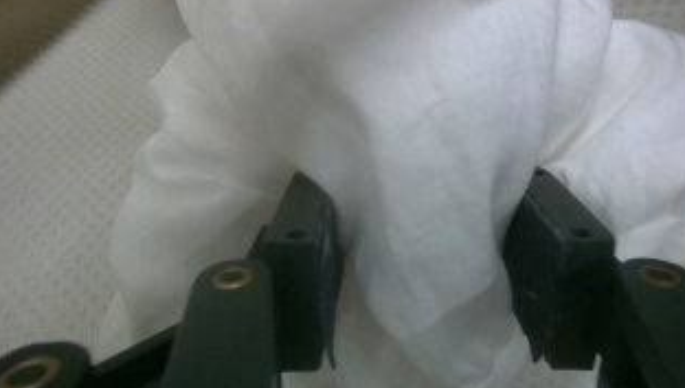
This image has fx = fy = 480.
**Question:** Estimate the camera's range to the spot at pixel (532, 60).
**Answer:** Roughly 83 millimetres.

**Question:** Please tell me the depth of the spot at pixel (389, 75) as seen from the camera.
**Answer:** Roughly 79 millimetres.

**Question:** Depth-wise, the spot at pixel (492, 101) or the spot at pixel (218, 143): which comes first?
**Answer:** The spot at pixel (492, 101).

